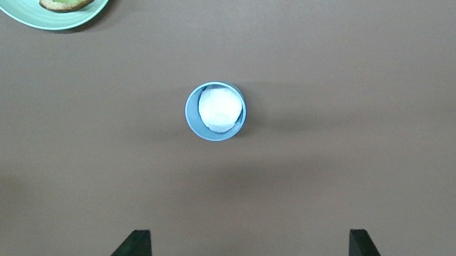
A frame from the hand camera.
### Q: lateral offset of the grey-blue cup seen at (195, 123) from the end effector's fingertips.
Around 10.7 centimeters to the left.

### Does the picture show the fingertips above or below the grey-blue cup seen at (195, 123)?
The fingertips appear below the grey-blue cup seen at (195, 123) in the picture.

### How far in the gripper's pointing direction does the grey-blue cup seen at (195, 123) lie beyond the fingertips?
Roughly 35.1 centimeters ahead of the tips.

